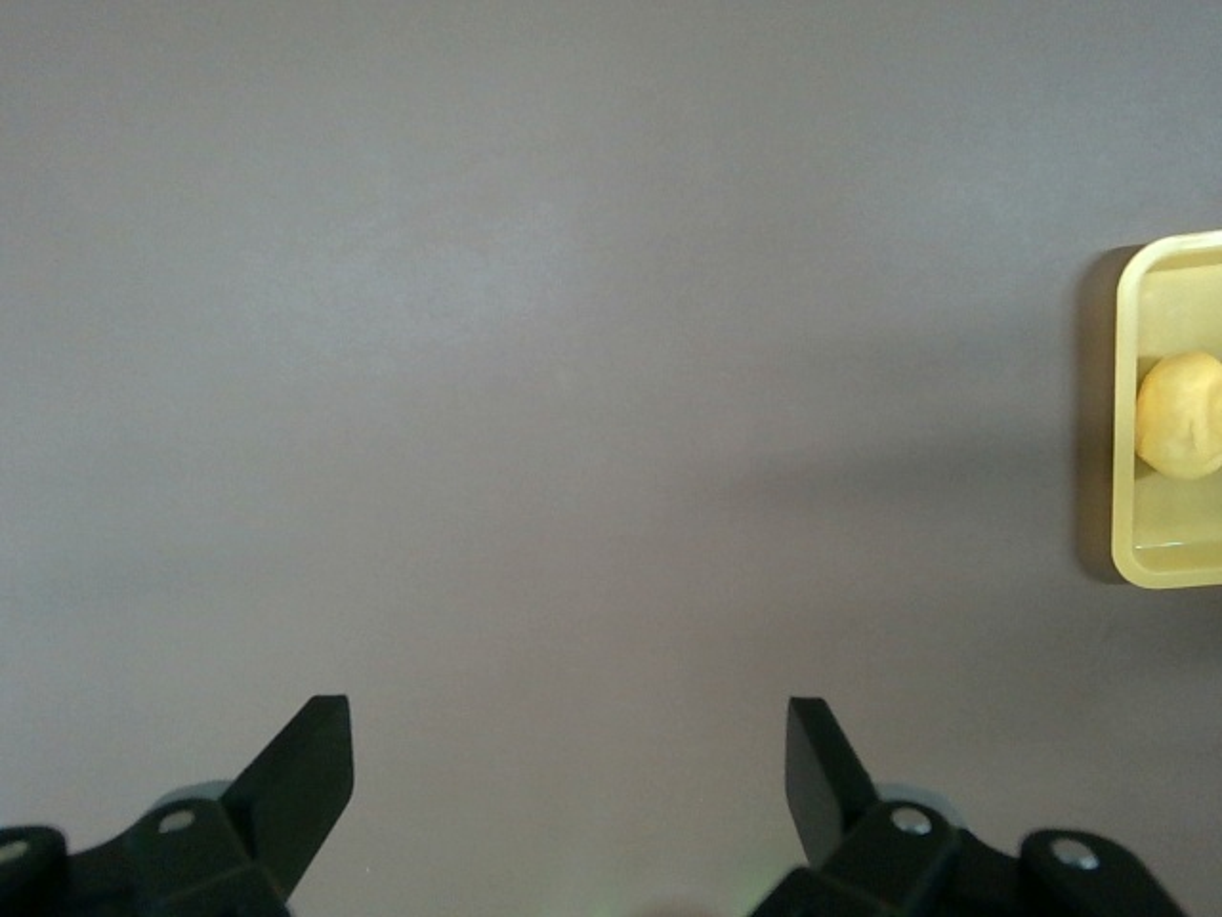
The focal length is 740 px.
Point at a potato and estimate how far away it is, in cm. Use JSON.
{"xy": [1184, 409], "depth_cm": 52.0}
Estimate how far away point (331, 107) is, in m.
0.57
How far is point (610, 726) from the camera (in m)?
0.64
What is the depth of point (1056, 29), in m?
0.51
